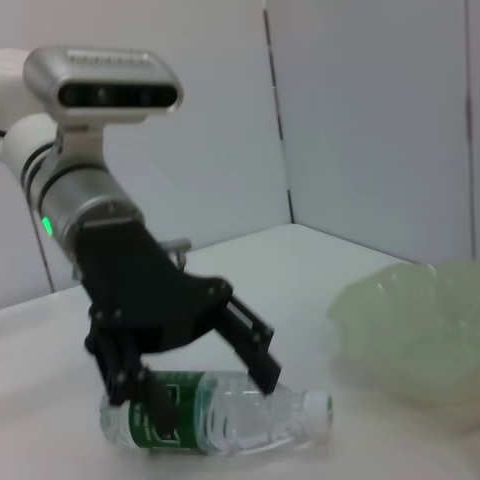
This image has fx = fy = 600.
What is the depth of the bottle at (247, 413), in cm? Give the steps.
True size ≈ 17.8 cm
Edge pixels: (101, 413), (332, 413)
Apparent size = 332 - 101 = 231 px
Distance from the camera = focal length * true size / apparent size = 600 * 17.8 / 231 = 46.2 cm
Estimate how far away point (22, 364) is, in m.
0.681
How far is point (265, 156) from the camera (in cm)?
100.1
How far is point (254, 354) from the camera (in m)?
0.376
